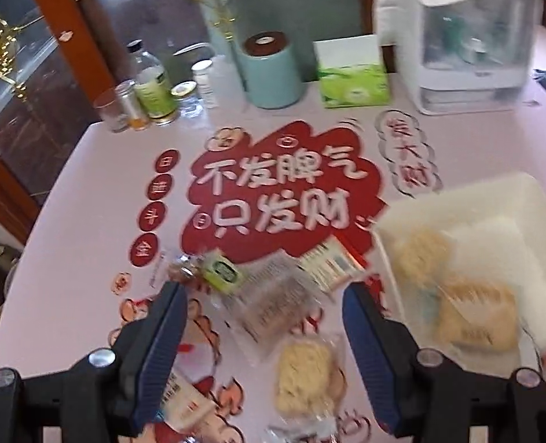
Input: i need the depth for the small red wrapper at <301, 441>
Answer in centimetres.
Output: ~32.9 centimetres
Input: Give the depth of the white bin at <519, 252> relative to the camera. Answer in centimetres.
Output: ~40.8 centimetres
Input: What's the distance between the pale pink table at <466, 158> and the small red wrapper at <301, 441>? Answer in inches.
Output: ~19.4 inches
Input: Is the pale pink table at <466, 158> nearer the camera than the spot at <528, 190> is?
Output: nope
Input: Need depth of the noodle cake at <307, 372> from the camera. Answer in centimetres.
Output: ~36.4 centimetres
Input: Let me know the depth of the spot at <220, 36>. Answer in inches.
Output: ~26.4 inches
